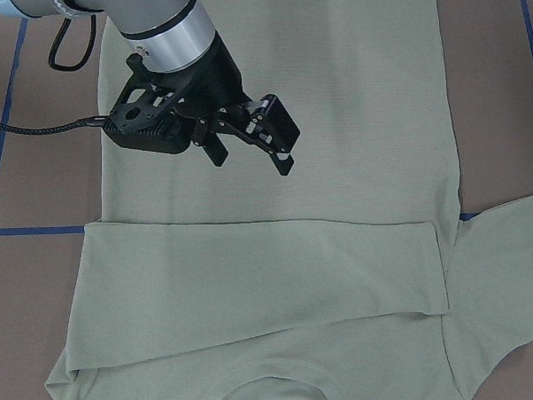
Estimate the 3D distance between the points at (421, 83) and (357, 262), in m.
0.298
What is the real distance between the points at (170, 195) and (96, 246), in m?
0.115
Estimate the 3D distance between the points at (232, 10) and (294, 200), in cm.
33.4
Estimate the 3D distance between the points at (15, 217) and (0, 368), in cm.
19.0
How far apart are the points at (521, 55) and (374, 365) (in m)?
0.525
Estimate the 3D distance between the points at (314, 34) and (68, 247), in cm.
47.4
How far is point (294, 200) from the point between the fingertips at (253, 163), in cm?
16.7
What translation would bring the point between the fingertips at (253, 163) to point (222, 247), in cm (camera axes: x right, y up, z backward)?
-5.5, -11.5, -11.7
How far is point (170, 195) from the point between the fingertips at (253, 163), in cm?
20.6
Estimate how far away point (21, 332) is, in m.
0.758
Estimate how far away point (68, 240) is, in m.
0.811
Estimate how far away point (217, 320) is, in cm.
77.2
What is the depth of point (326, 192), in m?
0.851
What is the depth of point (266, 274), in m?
0.801
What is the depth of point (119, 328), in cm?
75.8
